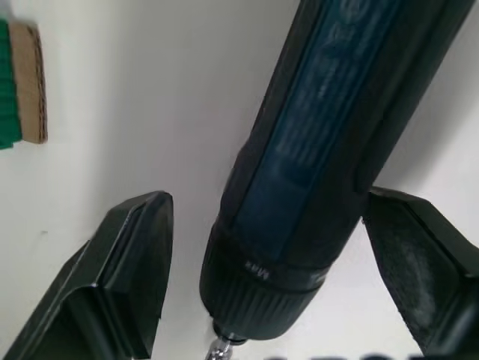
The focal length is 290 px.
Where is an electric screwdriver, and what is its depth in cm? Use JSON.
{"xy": [360, 60], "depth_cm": 6.2}
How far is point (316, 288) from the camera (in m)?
0.088
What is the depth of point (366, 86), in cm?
6.4
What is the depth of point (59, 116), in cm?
10.9
